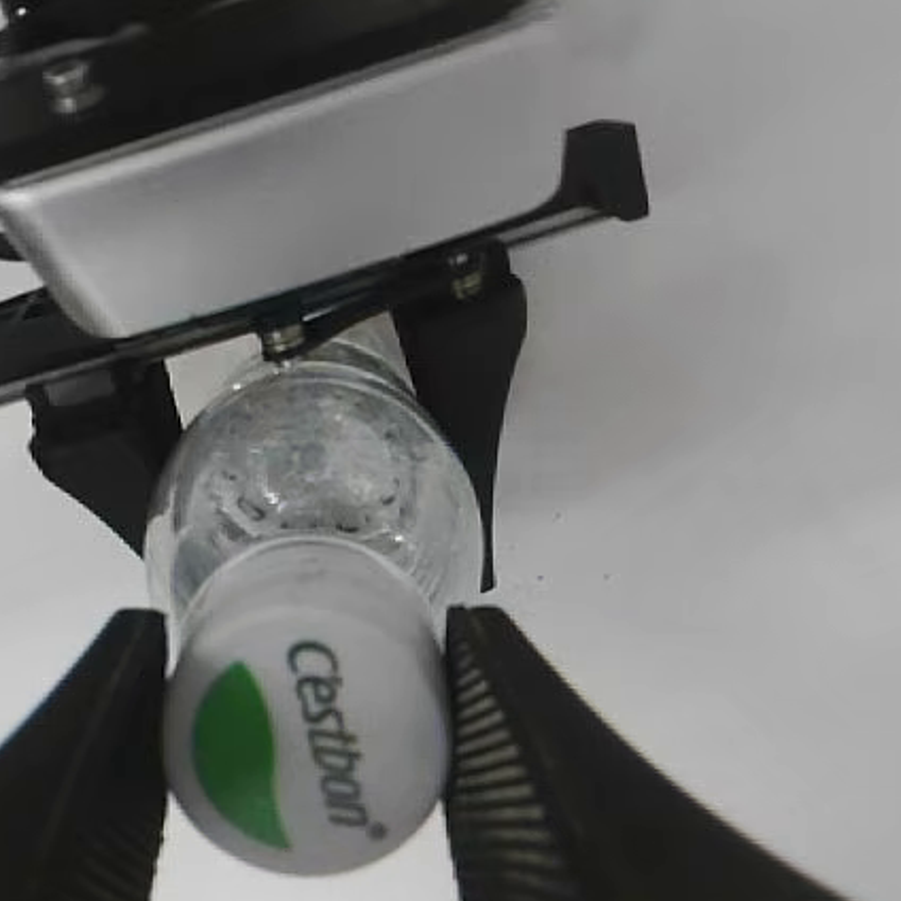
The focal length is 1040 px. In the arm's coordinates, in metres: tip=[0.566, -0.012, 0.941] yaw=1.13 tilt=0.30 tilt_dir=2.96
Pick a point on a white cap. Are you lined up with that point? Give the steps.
White cap: pixel (307, 725)
Spot straight below the gripper: (310, 687)
Gap right in the picture ~ 0.001 m
Gap up in the picture ~ 0.003 m
Picture right, in the arm's axes = (cos(yaw), sin(yaw)) = (cos(1.13), sin(1.13)) = (0.427, 0.904)
Picture up, in the arm's axes = (-sin(yaw), cos(yaw)) = (-0.904, 0.427)
Move = gap right * picture right + gap up * picture up = 0.001 * (0.427, 0.904) + 0.003 * (-0.904, 0.427) = (-0.002, 0.002) m
Target = tip + move = (0.566, -0.012) + (-0.002, 0.002) = (0.564, -0.010) m
Length of the move = sqrt((-0.002)**2 + 0.002**2) = 0.003 m
Lined up (within 0.02 m)? 0.003 < 0.02, so yes
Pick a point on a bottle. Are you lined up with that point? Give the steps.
Bottle: pixel (345, 761)
Spot straight below the gripper: (310, 687)
Gap right in the picture ~ 0.005 m
Gap up in the picture ~ -0.001 m
Picture right, in the arm's axes = (cos(yaw), sin(yaw)) = (cos(1.13), sin(1.13)) = (0.427, 0.904)
Picture up, in the arm's axes = (-sin(yaw), cos(yaw)) = (-0.904, 0.427)
Move = gap right * picture right + gap up * picture up = 0.005 * (0.427, 0.904) + (-0.001) * (-0.904, 0.427) = (0.003, 0.004) m
Target = tip + move = (0.566, -0.012) + (0.003, 0.004) = (0.569, -0.008) m
Length of the move = sqrt(0.003**2 + 0.004**2) = 0.005 m
Lined up (within 0.02 m)? 0.005 < 0.02, so yes
